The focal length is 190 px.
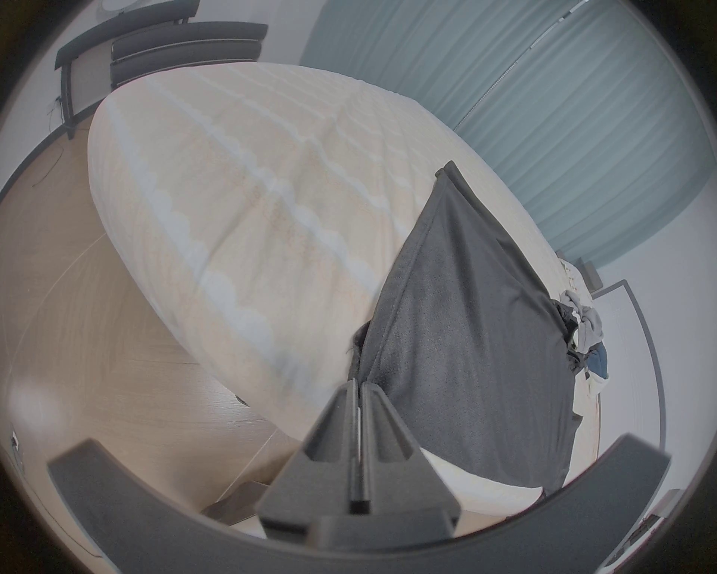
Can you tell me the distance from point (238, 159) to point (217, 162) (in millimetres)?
17

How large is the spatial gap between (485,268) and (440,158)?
0.293 metres

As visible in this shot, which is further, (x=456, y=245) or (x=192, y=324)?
(x=456, y=245)

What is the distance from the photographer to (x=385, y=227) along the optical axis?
0.537 ft

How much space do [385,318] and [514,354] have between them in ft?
0.675

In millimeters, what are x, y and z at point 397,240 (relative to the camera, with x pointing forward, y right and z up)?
(163, 34, 39)

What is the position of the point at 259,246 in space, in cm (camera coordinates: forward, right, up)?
(10.5, -5.8, 2.3)

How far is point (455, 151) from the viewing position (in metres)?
0.518

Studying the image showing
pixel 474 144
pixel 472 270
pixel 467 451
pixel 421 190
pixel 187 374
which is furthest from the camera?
pixel 474 144

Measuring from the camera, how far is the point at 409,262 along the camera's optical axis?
158 millimetres

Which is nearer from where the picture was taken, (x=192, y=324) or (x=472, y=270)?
(x=192, y=324)

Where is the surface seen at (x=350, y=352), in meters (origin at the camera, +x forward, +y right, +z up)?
(0.107, -0.004, -0.038)

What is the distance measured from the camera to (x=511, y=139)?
920 millimetres

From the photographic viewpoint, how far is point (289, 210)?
12.5 cm

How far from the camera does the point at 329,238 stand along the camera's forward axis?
0.131m

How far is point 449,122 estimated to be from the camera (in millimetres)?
1078

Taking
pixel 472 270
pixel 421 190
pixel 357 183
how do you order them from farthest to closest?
pixel 421 190 → pixel 472 270 → pixel 357 183

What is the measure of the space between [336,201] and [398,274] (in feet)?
0.255

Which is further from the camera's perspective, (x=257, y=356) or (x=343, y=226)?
(x=343, y=226)

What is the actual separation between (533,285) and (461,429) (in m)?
0.338

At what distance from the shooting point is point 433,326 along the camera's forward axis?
0.485 feet

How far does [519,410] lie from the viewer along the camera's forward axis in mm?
162

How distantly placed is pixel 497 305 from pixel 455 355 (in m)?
0.120
